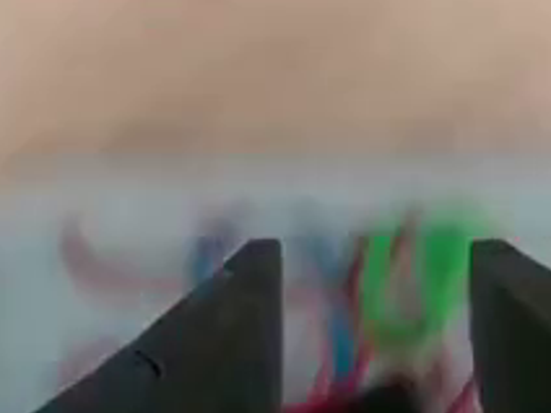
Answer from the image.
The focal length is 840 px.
Estimate the real-world distance between pixel (3, 27) and pixel (344, 22).

About 7.6 cm

In the actual world, pixel (131, 359) is how far from pixel (497, 92)?

About 14.6 cm

What's the z-distance of pixel (344, 22) from the camera?

About 18.9 cm

Quick check: how far is pixel (354, 89) from pixel (482, 318)?

About 10.3 cm

Checking: how far is pixel (482, 318) from my camera right now?

About 10.0 cm

